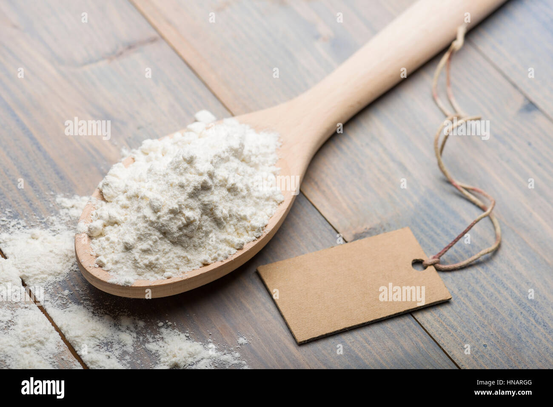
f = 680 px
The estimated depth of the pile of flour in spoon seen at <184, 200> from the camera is 191 millimeters.
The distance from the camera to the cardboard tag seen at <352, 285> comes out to 211 millimeters.
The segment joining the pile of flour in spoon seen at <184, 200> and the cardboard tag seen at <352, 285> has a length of 59 millimeters.
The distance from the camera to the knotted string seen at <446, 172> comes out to 228 millimeters.
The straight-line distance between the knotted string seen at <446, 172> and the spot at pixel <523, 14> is 76 millimeters.
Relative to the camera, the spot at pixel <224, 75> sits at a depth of 238 millimeters.
